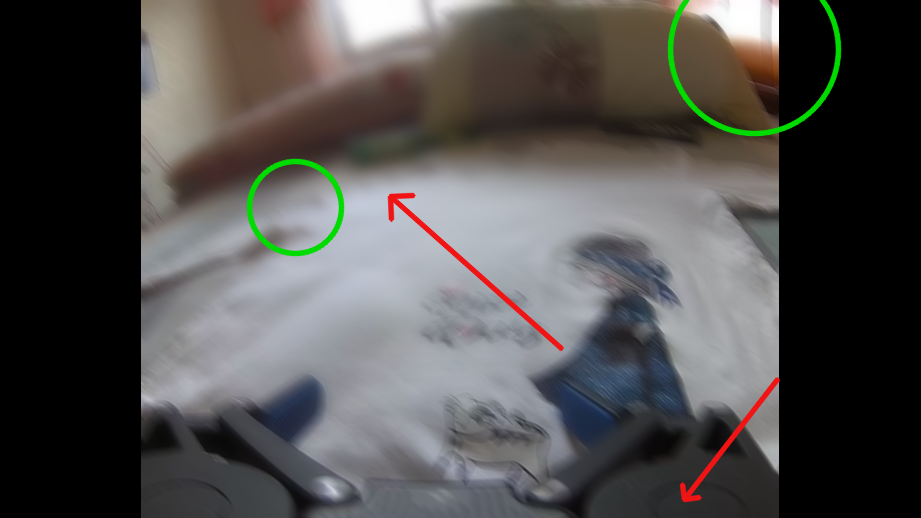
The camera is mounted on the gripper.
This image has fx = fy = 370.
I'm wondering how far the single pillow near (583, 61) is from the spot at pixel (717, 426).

~642 mm.

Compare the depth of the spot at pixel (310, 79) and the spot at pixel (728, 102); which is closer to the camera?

The spot at pixel (728, 102).

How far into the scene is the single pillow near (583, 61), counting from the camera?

~555 mm.

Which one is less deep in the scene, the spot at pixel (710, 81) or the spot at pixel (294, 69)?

The spot at pixel (710, 81).

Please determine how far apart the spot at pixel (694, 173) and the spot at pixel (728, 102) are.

~322 mm.

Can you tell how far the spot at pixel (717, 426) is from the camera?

~69 mm.

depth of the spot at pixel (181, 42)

~1595 mm.

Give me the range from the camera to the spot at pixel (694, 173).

~339 mm.

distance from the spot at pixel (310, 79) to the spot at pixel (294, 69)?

~200 mm.

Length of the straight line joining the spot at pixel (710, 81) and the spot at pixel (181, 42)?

~2770 mm.

